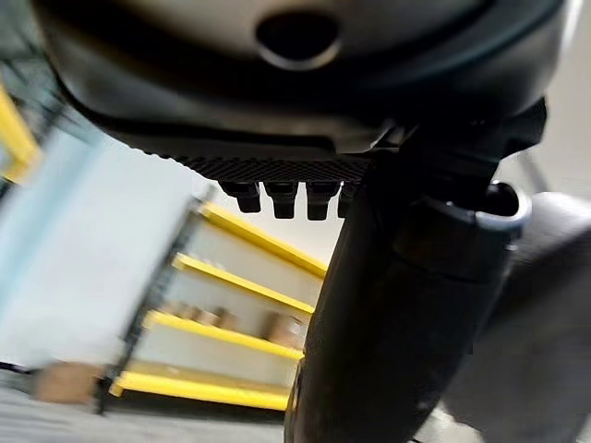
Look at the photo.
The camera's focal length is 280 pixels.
Need to know if the spot at pixel (275,173) is further from the camera than the spot at pixel (313,114).
Answer: Yes
Depth ordering question: the spot at pixel (91,98) in front of the spot at pixel (559,317) relative to the camera?
Answer: Yes
Which is closer: the spot at pixel (458,314), the spot at pixel (315,316)?
Answer: spot at pixel (458,314)
Tell me the distance from the camera to the spot at pixel (362,303). (in centimeters)
Answer: 7.0
